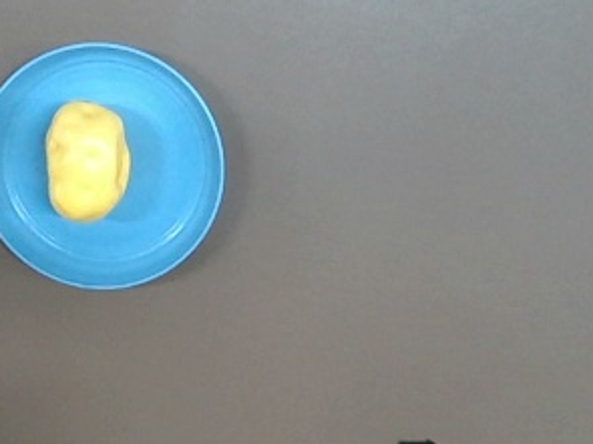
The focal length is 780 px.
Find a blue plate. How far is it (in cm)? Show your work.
Location: (167, 209)
Endpoints: (99, 45), (99, 288)
Apparent size = 288 - 45 = 243 px
True size ≈ 19.8 cm
Distance from the camera = focal length * true size / apparent size = 780 * 19.8 / 243 = 63.6 cm
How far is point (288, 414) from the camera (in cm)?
68.2
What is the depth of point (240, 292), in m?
0.66
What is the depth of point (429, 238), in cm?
64.8
